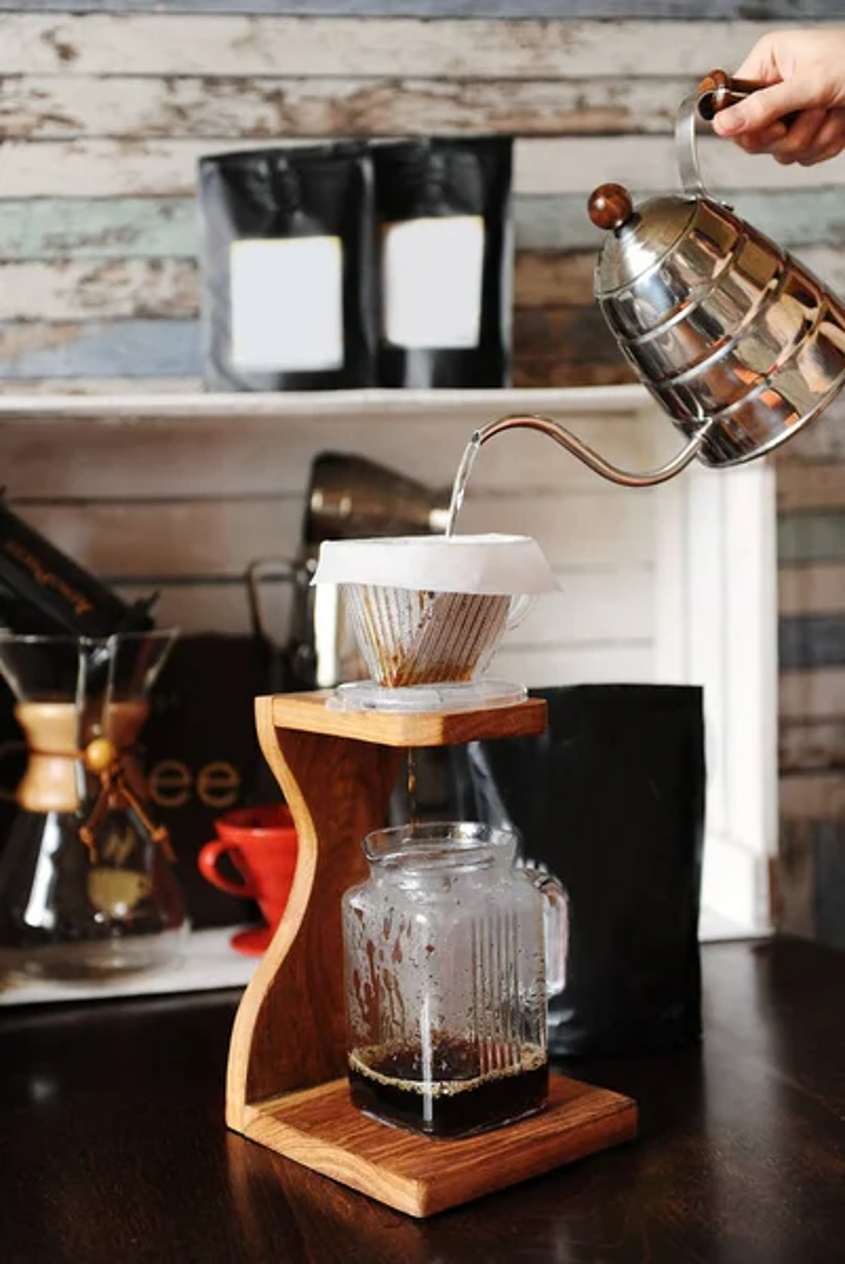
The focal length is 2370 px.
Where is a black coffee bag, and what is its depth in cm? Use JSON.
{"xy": [612, 854], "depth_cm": 132.9}
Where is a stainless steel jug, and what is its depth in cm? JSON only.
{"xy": [338, 517], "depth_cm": 162.5}
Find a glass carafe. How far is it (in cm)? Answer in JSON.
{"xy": [449, 978], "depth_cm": 117.0}
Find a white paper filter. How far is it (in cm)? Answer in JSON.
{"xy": [439, 563], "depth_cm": 112.2}
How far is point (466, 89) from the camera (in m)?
1.725
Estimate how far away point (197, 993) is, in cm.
148.2
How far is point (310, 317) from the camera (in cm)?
154.7
